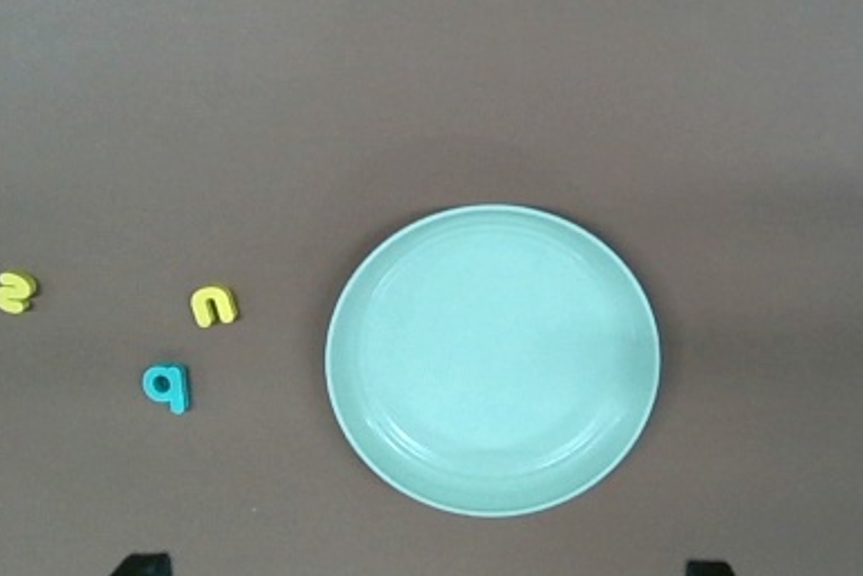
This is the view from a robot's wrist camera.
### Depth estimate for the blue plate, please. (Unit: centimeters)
approx. 53.7 cm

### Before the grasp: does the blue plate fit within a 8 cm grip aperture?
no

